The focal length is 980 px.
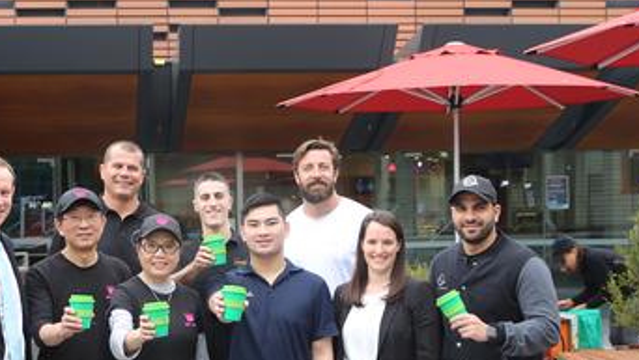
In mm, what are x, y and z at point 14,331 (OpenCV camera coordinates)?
(-1138, 564, 3574)

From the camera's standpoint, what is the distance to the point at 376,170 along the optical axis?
1254 centimetres

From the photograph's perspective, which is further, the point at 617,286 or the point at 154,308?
the point at 617,286

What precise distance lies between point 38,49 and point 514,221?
6.47 meters

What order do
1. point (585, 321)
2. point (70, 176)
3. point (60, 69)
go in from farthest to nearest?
point (70, 176)
point (60, 69)
point (585, 321)

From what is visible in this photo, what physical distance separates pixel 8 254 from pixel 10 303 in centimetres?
23

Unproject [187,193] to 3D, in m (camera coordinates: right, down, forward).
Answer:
(-1.63, 0.16, 12.08)

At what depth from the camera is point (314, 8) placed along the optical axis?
494 inches

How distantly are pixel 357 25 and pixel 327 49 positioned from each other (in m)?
0.41

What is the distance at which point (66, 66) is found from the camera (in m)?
9.90

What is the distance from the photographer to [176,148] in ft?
38.1

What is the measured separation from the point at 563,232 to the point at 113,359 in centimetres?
1027

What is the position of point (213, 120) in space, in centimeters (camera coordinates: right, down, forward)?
(-121, -68, 1121)

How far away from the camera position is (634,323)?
592cm

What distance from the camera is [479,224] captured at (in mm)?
3766

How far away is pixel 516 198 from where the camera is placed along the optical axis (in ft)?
42.3

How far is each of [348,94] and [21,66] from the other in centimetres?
439

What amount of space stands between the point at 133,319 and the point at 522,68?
3889 mm

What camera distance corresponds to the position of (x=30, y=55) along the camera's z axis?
9.82 meters

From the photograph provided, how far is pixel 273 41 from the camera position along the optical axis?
1024 centimetres

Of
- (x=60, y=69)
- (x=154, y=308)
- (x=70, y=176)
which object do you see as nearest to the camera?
(x=154, y=308)

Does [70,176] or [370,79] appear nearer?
[370,79]
